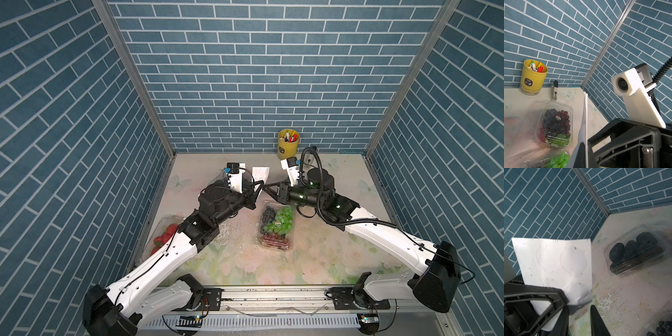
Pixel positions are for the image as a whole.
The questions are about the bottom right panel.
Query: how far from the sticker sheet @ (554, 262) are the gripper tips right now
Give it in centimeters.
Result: It's 5.2 cm.
